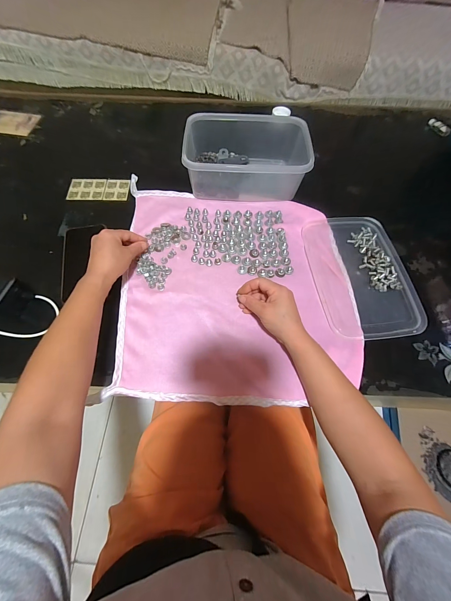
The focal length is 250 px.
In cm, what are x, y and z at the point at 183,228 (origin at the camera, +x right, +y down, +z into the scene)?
(-8.4, -14.3, 48.9)

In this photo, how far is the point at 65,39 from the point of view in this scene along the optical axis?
0.871 meters

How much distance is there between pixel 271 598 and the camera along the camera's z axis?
226mm

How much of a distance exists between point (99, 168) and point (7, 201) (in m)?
0.195

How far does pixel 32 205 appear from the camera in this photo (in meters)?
0.500

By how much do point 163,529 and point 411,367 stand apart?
43.3cm

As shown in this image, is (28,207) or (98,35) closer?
(28,207)

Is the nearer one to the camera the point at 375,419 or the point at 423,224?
the point at 375,419

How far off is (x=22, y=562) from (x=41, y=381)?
0.141 meters

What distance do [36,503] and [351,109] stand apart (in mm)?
941

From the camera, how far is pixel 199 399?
365mm

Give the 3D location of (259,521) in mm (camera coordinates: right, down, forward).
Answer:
(47, 306, 354)

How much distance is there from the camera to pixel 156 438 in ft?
1.317

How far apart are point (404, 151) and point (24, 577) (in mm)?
898

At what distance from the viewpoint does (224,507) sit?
0.395 metres

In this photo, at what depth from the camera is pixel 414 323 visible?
42.9 cm

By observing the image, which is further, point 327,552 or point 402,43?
point 402,43

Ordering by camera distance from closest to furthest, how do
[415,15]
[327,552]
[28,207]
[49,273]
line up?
[327,552]
[49,273]
[28,207]
[415,15]

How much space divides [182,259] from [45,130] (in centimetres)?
51.2

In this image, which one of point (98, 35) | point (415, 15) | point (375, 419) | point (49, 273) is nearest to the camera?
point (375, 419)

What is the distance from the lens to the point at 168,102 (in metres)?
0.658

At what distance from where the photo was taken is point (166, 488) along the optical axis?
36.7 centimetres

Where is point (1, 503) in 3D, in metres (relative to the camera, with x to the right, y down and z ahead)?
(-0.161, 0.146, 0.178)
